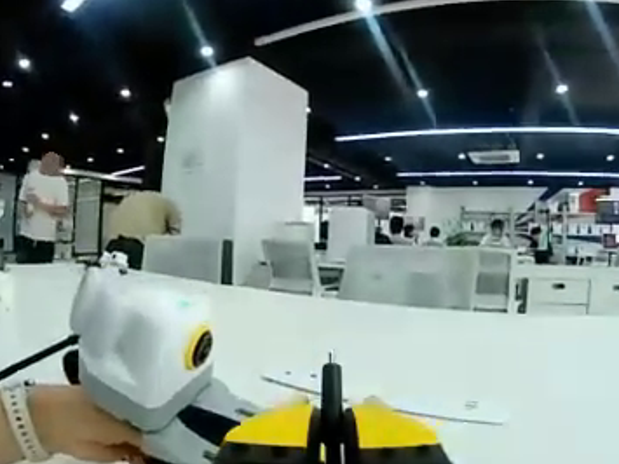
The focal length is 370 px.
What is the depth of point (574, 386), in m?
0.369
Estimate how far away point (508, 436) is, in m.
0.280
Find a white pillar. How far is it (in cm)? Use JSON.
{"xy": [232, 171], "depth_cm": 300.0}
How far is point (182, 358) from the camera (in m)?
0.177
